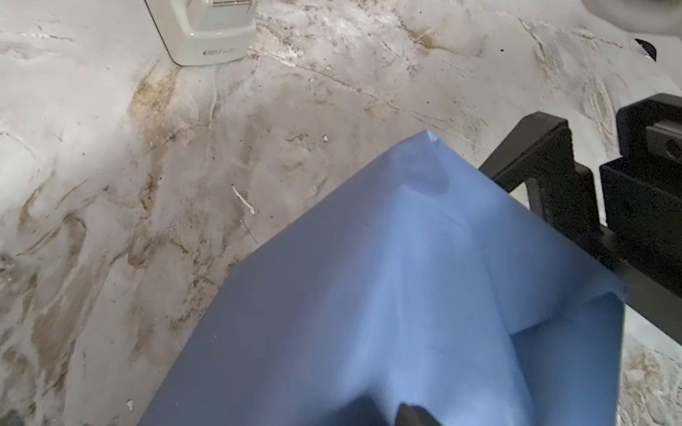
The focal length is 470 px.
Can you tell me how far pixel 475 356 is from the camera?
121 mm

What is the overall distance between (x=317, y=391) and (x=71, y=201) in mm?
162

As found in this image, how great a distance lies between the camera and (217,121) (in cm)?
26.0

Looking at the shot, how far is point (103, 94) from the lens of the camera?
225 millimetres

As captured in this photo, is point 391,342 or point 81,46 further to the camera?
point 81,46

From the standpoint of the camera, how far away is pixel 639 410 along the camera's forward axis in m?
0.361

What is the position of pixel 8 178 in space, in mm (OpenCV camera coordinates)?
(-154, -14, 186)

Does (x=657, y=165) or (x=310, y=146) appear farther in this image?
(x=310, y=146)

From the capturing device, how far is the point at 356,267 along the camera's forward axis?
117mm

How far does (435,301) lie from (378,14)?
0.977ft

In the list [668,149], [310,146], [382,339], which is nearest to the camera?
[382,339]

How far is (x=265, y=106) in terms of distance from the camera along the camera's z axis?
0.282 meters

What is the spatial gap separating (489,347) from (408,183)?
0.040 m

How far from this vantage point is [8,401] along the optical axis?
0.163 metres

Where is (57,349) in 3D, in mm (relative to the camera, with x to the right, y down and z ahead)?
(-119, 55, 178)

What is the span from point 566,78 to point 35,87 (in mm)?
440

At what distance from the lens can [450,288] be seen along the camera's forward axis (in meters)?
0.125

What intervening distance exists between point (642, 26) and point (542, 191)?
0.262 feet

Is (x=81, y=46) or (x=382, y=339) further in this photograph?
(x=81, y=46)

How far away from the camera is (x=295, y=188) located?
274mm

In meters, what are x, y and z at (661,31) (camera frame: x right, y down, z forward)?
(0.067, -0.038, 0.123)

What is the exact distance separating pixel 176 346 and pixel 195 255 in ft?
0.137

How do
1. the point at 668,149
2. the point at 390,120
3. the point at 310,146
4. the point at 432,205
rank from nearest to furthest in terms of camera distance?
1. the point at 432,205
2. the point at 668,149
3. the point at 310,146
4. the point at 390,120
